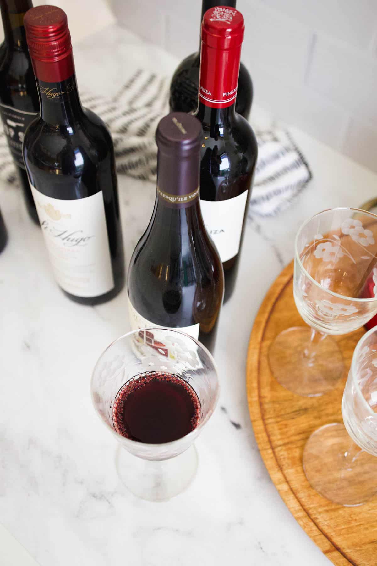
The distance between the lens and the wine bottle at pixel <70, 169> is 24.3 in.
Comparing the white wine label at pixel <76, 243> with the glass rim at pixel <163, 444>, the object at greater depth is the white wine label.
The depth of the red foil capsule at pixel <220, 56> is 21.3 in.
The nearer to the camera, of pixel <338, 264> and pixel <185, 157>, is pixel <185, 157>.
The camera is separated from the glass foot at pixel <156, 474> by 26.1 in.
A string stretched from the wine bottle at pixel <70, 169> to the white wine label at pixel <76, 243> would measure 2.9 in.
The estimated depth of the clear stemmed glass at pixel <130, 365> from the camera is 24.8 in.
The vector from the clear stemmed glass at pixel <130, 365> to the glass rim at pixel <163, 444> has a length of 4.2 in.
